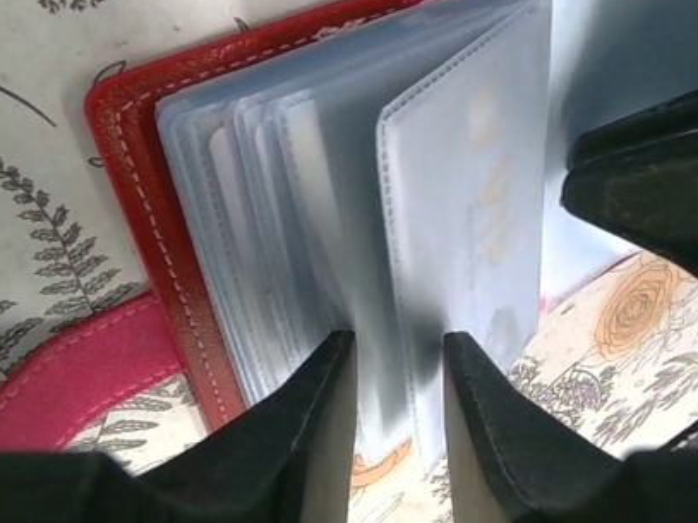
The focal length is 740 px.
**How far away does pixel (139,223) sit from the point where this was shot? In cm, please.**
12.8 centimeters.

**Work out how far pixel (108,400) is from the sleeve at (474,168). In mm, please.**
83 millimeters.

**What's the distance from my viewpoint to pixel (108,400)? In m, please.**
0.147 meters.

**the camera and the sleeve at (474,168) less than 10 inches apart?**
Yes.

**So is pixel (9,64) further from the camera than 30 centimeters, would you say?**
No.

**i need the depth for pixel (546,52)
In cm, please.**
14.9 centimeters.

